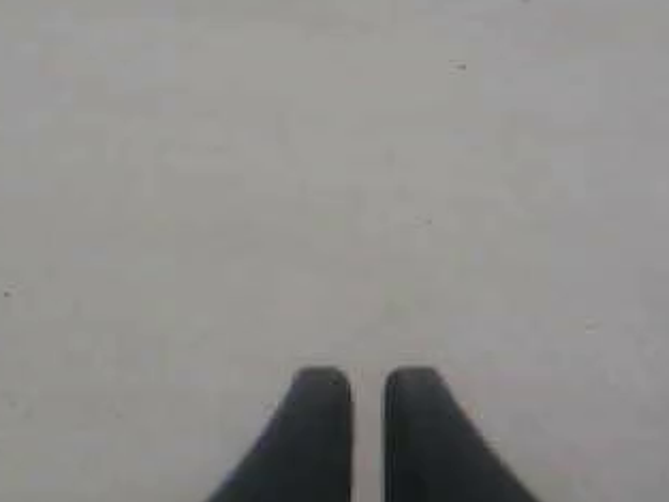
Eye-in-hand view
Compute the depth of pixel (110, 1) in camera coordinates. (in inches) roughly 24.4 in
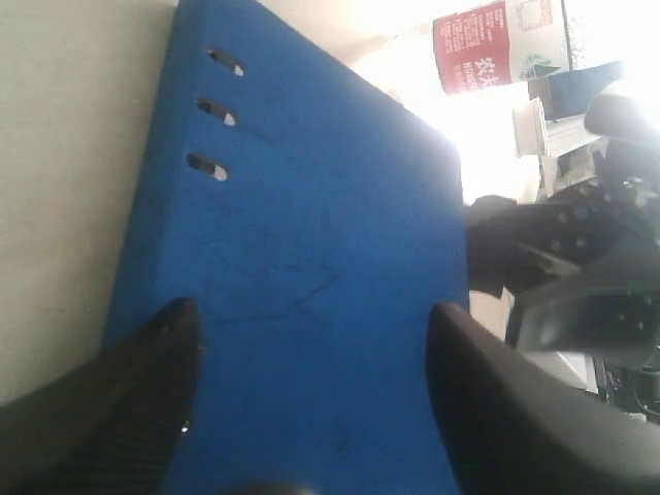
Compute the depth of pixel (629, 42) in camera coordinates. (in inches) roughly 13.5 in
